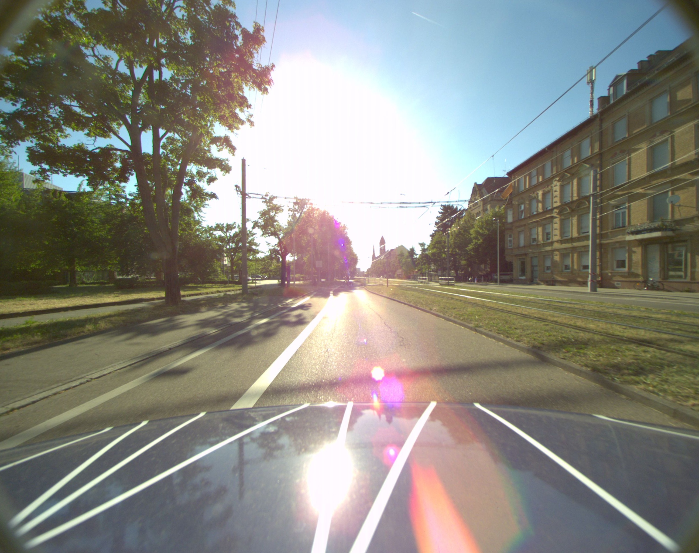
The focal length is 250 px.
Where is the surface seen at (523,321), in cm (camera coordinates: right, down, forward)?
(534, 131, 759)

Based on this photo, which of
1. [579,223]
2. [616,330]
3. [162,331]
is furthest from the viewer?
[579,223]

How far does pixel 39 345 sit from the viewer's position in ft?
18.6

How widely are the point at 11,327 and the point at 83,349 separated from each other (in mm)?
4537

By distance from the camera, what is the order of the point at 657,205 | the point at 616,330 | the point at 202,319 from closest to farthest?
the point at 616,330
the point at 202,319
the point at 657,205

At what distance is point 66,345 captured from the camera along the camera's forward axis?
19.8ft

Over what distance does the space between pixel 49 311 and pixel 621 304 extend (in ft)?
86.1

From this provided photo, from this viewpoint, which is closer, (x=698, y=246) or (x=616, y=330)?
(x=616, y=330)

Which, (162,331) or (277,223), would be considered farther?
(277,223)

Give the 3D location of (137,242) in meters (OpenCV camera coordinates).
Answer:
(-21.43, -3.64, 24.64)

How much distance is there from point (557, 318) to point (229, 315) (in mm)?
12496

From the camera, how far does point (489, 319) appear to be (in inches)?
319

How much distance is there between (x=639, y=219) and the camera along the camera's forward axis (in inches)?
770

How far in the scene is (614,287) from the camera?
21.4 metres

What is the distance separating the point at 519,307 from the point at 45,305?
821 inches

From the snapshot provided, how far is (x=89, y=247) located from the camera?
24469mm

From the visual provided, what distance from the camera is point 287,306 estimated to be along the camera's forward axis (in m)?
14.8

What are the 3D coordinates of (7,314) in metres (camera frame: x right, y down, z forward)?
(-11.98, 1.24, 8.55)

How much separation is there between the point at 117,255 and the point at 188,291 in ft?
31.9

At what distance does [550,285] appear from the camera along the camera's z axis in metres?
28.5

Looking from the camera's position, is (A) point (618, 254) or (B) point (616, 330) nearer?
(B) point (616, 330)

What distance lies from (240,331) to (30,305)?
1076 cm

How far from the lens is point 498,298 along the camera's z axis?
48.2 feet
